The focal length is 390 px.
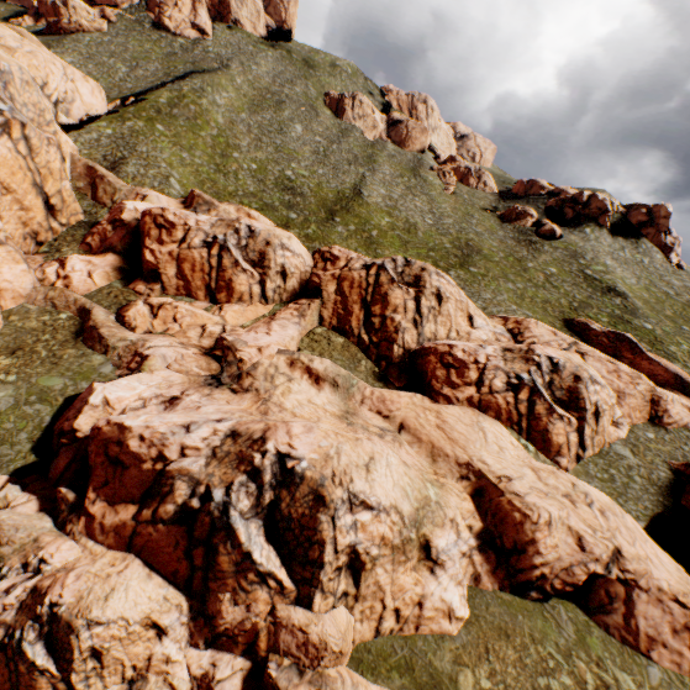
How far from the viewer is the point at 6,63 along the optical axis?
108 ft

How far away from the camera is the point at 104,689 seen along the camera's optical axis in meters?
15.2

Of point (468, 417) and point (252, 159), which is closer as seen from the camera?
point (468, 417)

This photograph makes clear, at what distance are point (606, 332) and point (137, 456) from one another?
168 feet

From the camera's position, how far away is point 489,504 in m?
24.7

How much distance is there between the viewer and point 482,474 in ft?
85.0

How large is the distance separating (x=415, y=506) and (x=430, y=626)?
5.76m

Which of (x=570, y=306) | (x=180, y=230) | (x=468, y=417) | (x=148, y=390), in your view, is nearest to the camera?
(x=148, y=390)

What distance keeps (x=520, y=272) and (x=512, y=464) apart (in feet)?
132

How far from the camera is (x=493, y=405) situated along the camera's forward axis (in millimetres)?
32367

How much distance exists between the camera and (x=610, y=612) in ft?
74.9

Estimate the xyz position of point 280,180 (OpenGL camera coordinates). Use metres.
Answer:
(-10.44, 26.46, -63.07)

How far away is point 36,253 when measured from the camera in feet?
122

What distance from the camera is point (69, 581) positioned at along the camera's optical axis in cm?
1563

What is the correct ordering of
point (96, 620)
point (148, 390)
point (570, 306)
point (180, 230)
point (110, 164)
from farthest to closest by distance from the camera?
1. point (570, 306)
2. point (110, 164)
3. point (180, 230)
4. point (148, 390)
5. point (96, 620)

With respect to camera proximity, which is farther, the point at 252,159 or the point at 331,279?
the point at 252,159

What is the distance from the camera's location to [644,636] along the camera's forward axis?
22287 millimetres

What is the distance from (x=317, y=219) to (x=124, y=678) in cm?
5254

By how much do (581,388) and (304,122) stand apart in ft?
234

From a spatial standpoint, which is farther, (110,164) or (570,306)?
(570,306)

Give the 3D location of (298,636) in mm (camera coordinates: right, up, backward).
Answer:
(-2019, -12349, -16734)

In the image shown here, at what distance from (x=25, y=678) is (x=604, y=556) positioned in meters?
28.1

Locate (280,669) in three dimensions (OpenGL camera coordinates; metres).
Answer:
(-2.65, -13.25, -16.08)
